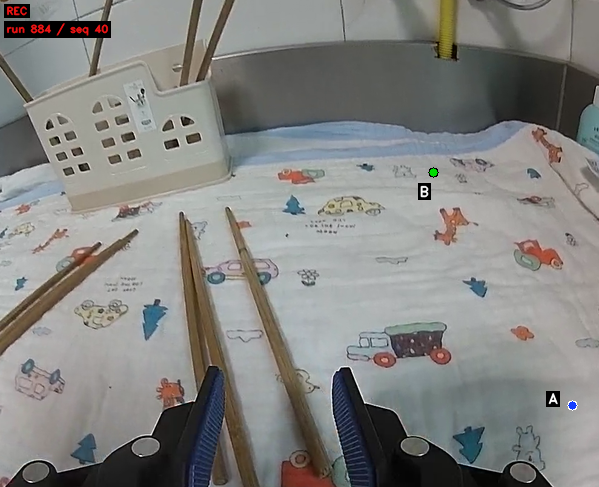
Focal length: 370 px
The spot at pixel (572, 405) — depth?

The scene depth at the spot at pixel (572, 405) is 14.6 cm.

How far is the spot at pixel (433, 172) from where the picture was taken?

The distance between the camera and the spot at pixel (433, 172) comes out to 34.4 cm.

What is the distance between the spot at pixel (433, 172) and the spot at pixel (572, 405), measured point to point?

The 3D distance between the spot at pixel (433, 172) and the spot at pixel (572, 405) comes to 25.0 cm.

